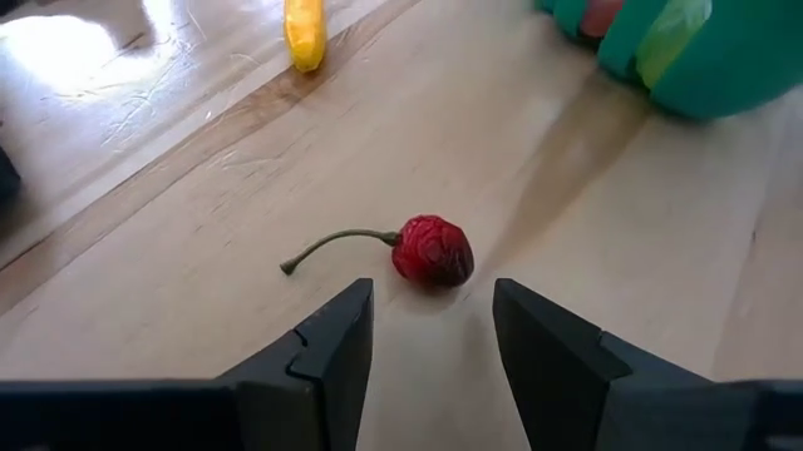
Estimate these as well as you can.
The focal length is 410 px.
State the distance between the gripper fingertips and the small red cherry at (x=432, y=251).
Answer: 0.013 meters
